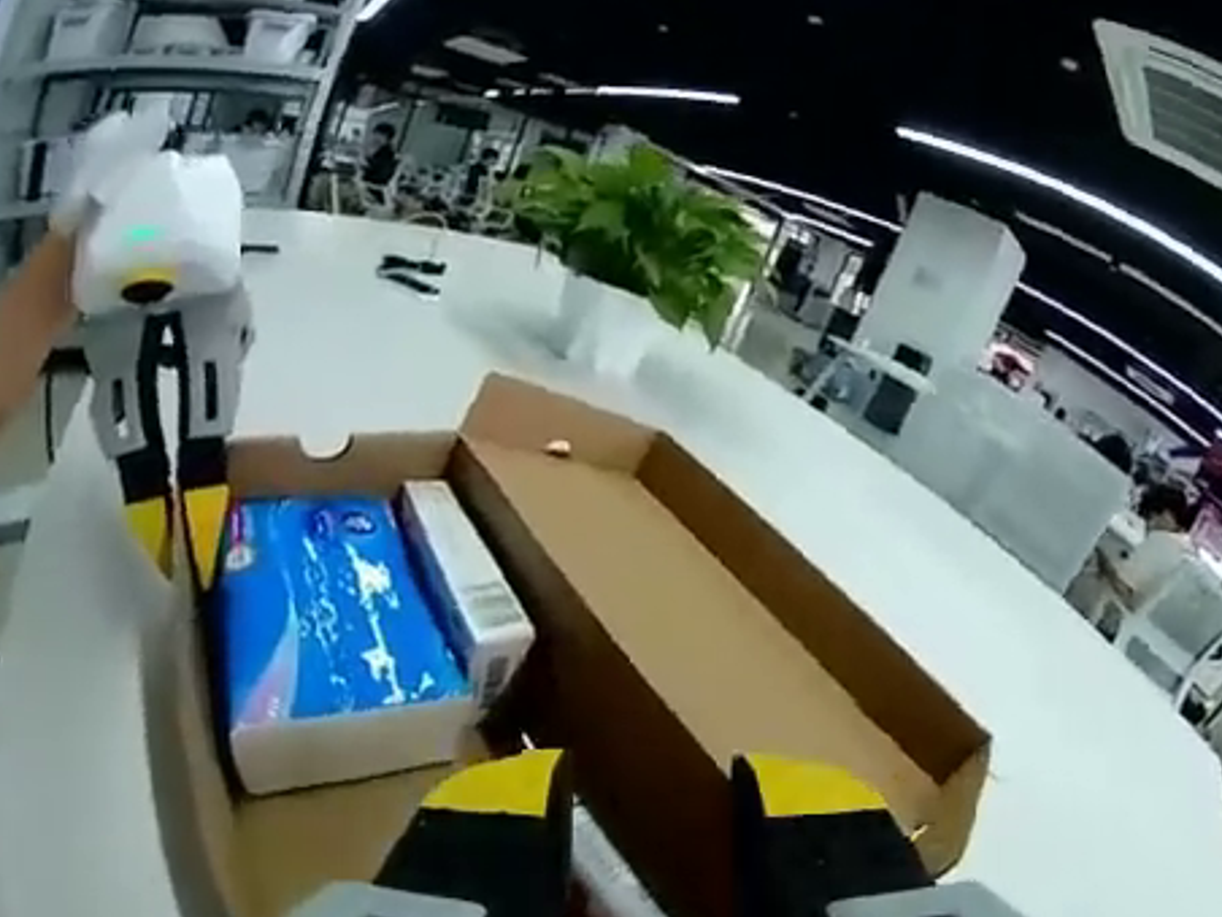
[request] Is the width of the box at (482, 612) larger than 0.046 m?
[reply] No.
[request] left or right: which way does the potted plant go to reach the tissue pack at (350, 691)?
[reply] Left.
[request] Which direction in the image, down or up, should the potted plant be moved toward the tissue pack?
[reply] Down.
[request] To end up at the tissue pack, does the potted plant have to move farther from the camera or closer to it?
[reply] Closer.
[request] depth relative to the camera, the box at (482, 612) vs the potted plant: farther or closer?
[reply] Closer.
